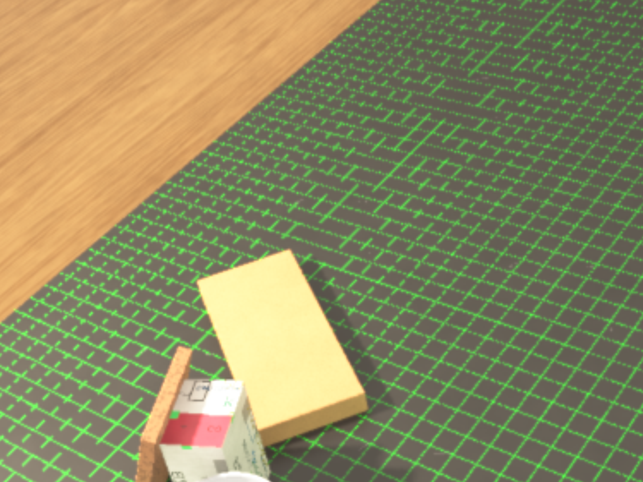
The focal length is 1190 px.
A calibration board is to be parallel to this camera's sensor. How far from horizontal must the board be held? approximately 52°
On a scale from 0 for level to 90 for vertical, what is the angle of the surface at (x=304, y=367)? approximately 0°
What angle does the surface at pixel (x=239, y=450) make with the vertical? approximately 0°
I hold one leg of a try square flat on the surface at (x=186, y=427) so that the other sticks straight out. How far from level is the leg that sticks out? approximately 90°
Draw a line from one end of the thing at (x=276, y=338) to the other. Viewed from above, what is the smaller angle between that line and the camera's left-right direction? approximately 72°
